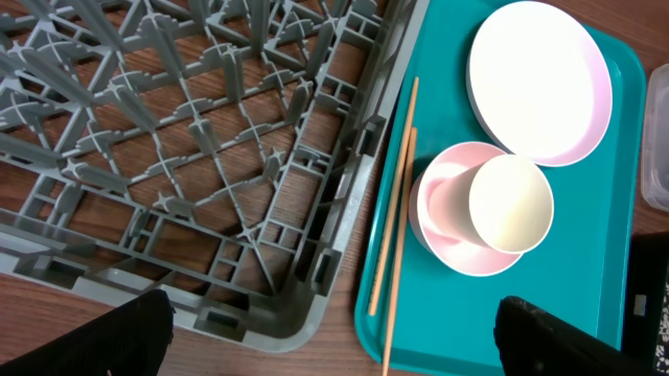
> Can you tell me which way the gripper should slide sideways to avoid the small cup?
left
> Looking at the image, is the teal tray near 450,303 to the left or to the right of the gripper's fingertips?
right
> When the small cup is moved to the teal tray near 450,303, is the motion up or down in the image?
down
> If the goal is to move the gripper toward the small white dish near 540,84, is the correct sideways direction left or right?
right
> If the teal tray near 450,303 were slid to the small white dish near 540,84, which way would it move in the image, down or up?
up
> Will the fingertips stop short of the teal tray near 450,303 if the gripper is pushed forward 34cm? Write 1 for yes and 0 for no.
0
